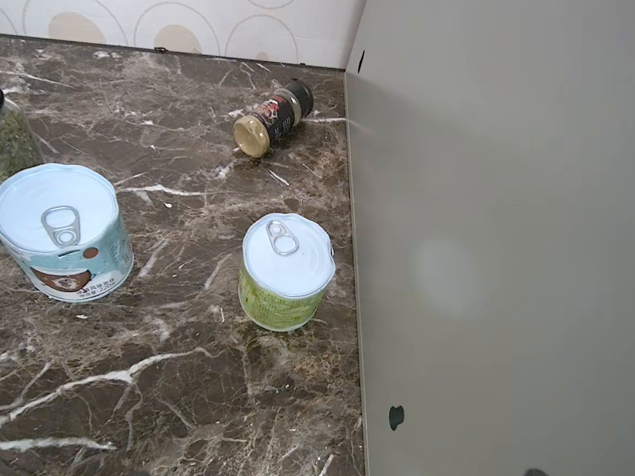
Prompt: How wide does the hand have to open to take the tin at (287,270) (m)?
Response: 0.071 m

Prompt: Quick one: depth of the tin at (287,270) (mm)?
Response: 281 mm

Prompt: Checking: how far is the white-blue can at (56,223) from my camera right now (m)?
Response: 0.246 m

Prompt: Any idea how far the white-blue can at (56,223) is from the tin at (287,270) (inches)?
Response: 6.2 in

